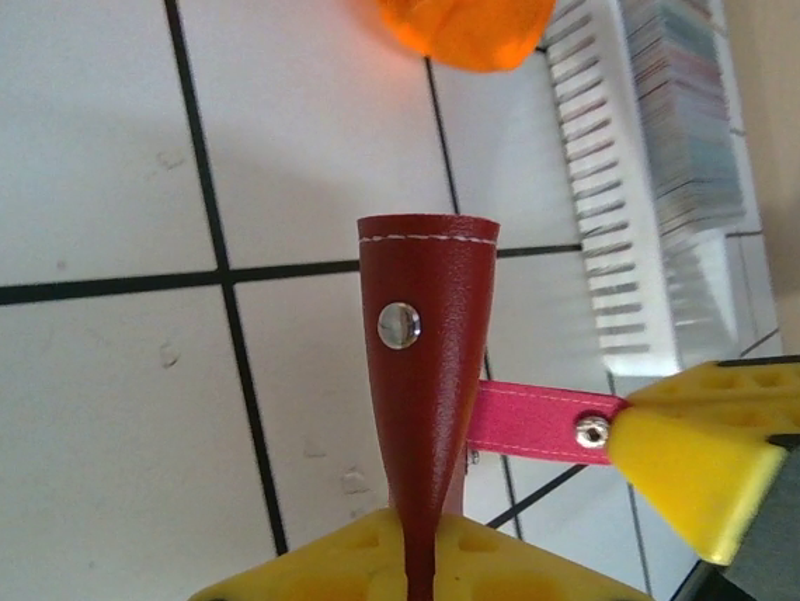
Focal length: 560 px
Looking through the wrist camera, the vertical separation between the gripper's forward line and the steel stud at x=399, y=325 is 3.9 cm up.
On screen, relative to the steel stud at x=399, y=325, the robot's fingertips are lower.
